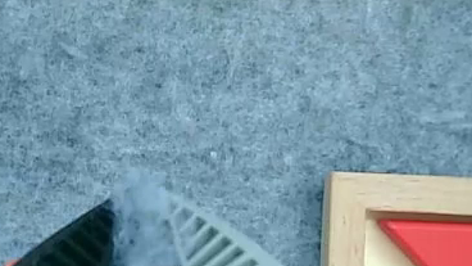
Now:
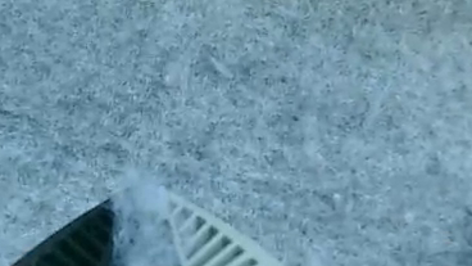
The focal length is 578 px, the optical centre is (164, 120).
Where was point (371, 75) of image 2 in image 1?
[226, 26]
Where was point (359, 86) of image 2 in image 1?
[216, 40]
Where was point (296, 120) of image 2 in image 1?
[160, 86]
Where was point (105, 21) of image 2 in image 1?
out of view
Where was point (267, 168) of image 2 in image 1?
[140, 141]
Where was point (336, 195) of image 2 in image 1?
[214, 153]
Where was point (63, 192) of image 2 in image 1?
out of view
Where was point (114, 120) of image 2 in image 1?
out of view
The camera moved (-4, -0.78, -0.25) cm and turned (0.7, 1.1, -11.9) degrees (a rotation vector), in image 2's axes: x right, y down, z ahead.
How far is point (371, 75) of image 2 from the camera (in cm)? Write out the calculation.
In image 1: (226, 26)
Lens distortion: small
Without the rotation = (226, 26) rotated by (-0.7, -1.1, 11.9) degrees = (232, 47)
Parallax in x = 232 − 371 = -139 px
Pixels from centre = 232 − 164 = 68 px
Depth = (focal length × move right − pixels from centre × move ahead) / parallax = (578 × (-4) − 68 × (-0.25)) / (-139) = (-2312 − (-17)) / (-139) = -2295 / (-139) = 16.5 cm
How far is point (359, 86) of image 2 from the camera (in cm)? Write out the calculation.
In image 1: (216, 40)
Lens distortion: small
Without the rotation = (216, 40) rotated by (-0.7, -1.1, 11.9) degrees = (219, 59)
Parallax in x = 219 − 359 = -140 px
Pixels from centre = 219 − 164 = 55 px
Depth = (focal length × move right − pixels from centre × move ahead) / parallax = (578 × (-4) − 55 × (-0.25)) / (-140) = (-2312 − (-13.75)) / (-140) = -2298.25 / (-140) = 16.4 cm
